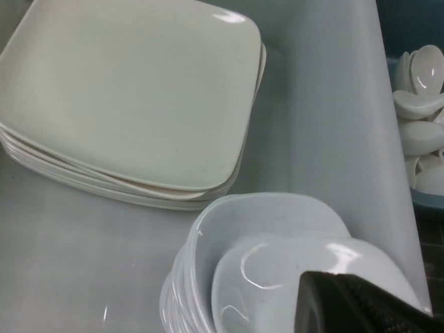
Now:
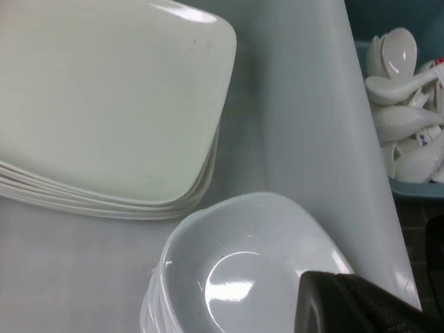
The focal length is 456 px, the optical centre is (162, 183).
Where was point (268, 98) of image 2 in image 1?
[297, 105]
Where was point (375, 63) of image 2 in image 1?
[404, 78]
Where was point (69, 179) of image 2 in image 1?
[105, 163]
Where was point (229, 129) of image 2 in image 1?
[257, 131]
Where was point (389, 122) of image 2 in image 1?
[413, 136]
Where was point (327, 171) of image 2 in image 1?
[350, 175]
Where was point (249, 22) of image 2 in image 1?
[283, 30]
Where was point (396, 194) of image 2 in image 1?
[416, 203]
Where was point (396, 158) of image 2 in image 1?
[417, 172]
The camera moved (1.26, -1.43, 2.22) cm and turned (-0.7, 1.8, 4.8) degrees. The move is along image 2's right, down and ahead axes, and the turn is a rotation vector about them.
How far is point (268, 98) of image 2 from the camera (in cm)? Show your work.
Match in image 1: (297, 105)
Lens distortion: small
With the camera's turn undone = (297, 105) rotated by (0.7, -1.8, -4.8) degrees = (275, 90)
Parallax in y = 90 - 98 = -8 px, too small to triangulate
Depth by eye: about 51.1 cm
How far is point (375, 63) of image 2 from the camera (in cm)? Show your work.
Match in image 1: (404, 78)
Lens distortion: small
With the camera's turn undone = (404, 78) rotated by (0.7, -1.8, -4.8) degrees = (377, 55)
Parallax in y = 55 - 63 = -8 px, too small to triangulate
Depth by eye: about 52.3 cm
